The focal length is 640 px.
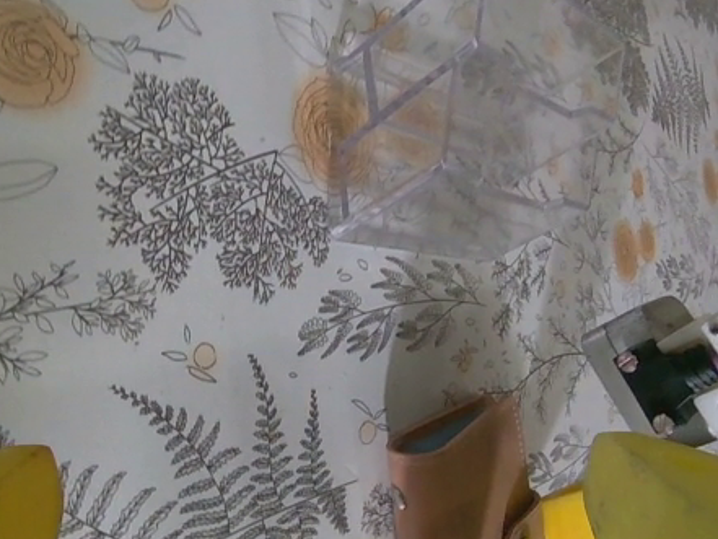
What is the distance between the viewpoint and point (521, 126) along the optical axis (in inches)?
12.24

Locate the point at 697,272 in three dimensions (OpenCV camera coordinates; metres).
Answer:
(0.266, 0.002, 0.519)

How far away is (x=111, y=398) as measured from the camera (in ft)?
0.506

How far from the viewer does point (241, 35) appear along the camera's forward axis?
19.1 centimetres

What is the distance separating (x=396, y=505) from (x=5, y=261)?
5.92 inches

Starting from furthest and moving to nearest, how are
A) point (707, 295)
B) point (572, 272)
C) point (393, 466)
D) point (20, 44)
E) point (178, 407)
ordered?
point (707, 295)
point (572, 272)
point (393, 466)
point (178, 407)
point (20, 44)

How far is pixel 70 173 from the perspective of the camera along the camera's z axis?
0.149 metres

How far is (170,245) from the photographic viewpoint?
169 millimetres

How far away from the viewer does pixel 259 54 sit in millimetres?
196

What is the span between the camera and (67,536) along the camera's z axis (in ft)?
0.475

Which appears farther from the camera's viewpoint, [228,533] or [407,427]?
[407,427]

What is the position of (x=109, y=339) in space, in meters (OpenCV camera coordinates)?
(-0.062, 0.017, 0.155)

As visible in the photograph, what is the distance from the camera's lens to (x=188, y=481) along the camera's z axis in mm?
169

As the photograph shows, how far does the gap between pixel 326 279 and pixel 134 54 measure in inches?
3.63

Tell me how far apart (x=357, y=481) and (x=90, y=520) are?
0.094m

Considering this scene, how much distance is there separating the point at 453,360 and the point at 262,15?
0.498ft

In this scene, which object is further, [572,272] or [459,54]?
[572,272]

